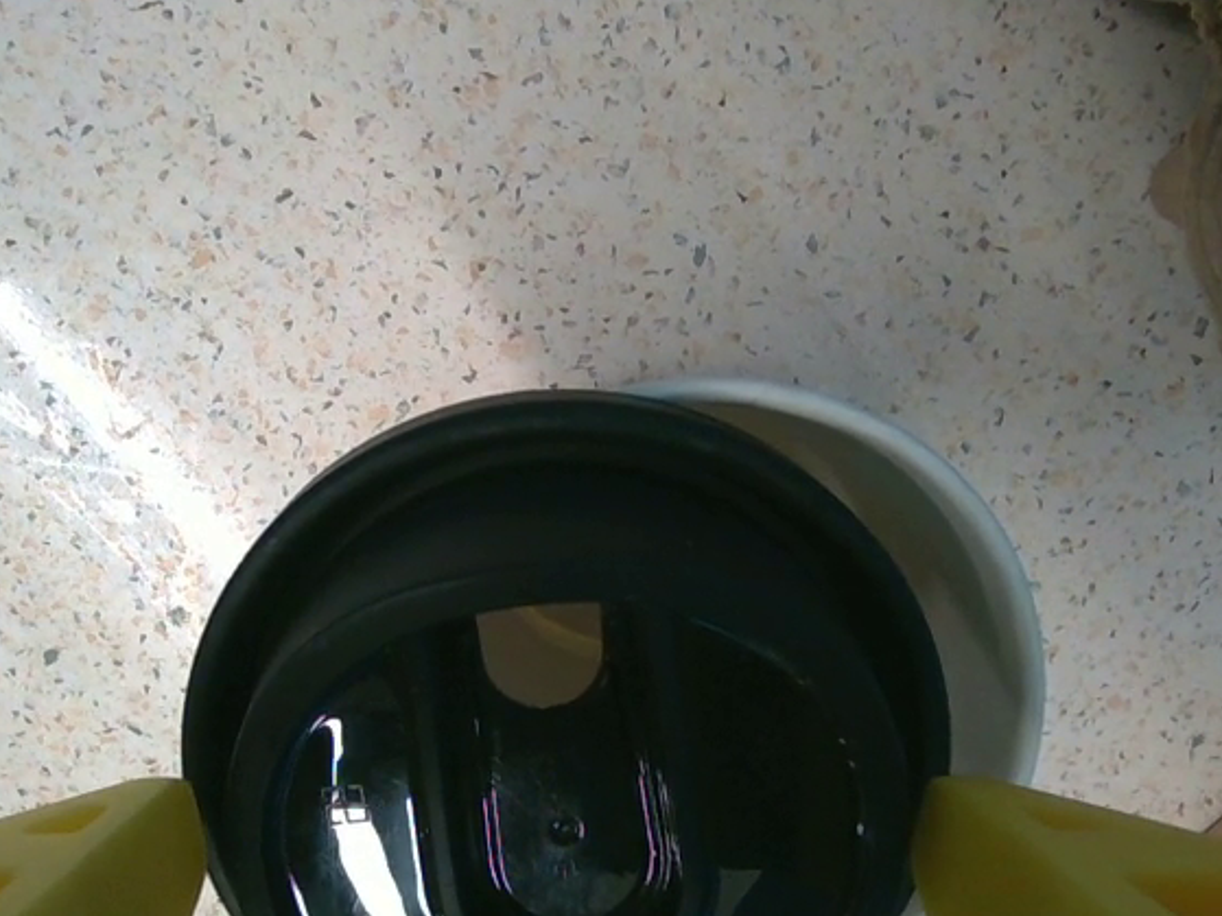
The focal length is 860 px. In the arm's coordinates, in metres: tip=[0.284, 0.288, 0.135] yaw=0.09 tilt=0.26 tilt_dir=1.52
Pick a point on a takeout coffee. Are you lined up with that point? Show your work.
Takeout coffee: at (562, 799)
Going straight down, the gripper lands at: (555, 814)
Gap right in the picture ≈ 0.001 m
Gap up in the picture ≈ 0.002 m
Picture right, in the arm's axes = (cos(yaw), sin(yaw)) = (cos(0.09), sin(0.09)) = (0.996, 0.090)
Picture up, in the arm's axes = (-sin(yaw), cos(yaw)) = (-0.090, 0.996)
Move = gap right * picture right + gap up * picture up = 0.001 * (0.996, 0.090) + 0.002 * (-0.090, 0.996) = (0.001, 0.002) m
New position = tip + move = (0.284, 0.288) + (0.001, 0.002) = (0.285, 0.290) m
Distance to move = sqrt(0.001^2 + 0.002^2) = 0.002 m
Lined up (within 0.02 m)? 0.002 < 0.02, so yes
